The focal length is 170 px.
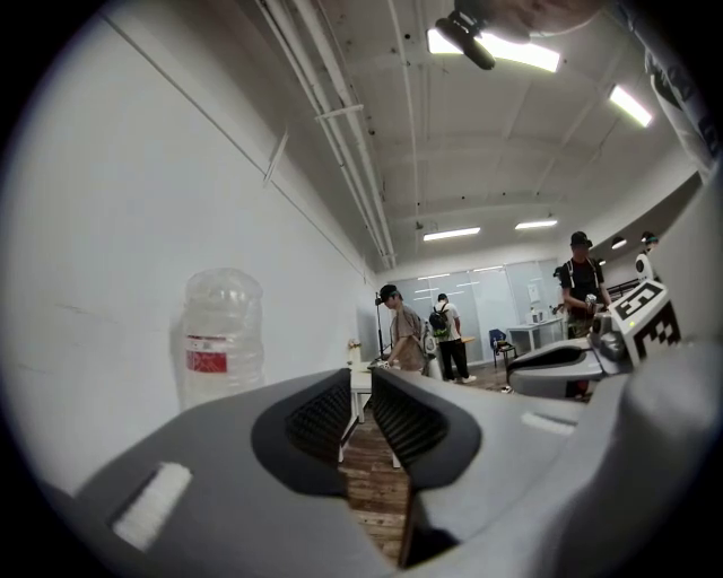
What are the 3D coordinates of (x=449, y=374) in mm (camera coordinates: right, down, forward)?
(1566, 1638, 2760)

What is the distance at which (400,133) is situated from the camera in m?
1.94

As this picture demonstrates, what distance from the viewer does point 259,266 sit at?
819 mm

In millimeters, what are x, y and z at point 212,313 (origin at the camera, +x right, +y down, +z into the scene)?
(-394, 71, 354)

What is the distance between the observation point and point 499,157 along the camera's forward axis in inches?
83.98

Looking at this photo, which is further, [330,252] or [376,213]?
[376,213]

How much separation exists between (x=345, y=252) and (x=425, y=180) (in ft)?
7.06

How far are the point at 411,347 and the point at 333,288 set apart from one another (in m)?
0.99

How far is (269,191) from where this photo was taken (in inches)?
36.66

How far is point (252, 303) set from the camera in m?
0.47

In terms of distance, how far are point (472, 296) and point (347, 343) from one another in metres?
3.55

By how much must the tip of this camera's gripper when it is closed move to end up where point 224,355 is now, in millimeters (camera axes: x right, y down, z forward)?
(-373, 127, 242)

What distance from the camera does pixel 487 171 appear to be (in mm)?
2483

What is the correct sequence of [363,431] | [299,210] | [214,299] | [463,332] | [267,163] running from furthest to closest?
[463,332]
[363,431]
[299,210]
[267,163]
[214,299]

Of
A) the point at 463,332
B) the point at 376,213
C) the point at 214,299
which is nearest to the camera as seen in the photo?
the point at 214,299

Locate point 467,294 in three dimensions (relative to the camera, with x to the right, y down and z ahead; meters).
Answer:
(2.582, 0.202, 3.904)

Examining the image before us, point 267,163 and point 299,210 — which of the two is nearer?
point 267,163

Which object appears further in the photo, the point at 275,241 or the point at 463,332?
the point at 463,332

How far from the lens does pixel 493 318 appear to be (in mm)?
3590

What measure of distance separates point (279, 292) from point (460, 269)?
14.242 feet

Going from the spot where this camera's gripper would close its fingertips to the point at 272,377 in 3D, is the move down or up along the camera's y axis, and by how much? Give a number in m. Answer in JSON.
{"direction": "down", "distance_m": 0.427}

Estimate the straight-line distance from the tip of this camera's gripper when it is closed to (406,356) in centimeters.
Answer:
163.8

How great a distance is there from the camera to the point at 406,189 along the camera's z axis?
3.00 metres

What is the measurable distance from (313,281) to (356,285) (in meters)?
1.28

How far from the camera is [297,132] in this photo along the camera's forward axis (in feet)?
4.23

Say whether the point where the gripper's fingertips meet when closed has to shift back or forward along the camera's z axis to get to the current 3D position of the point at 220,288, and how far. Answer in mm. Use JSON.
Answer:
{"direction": "forward", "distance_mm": 265}

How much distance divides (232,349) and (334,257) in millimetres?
1641
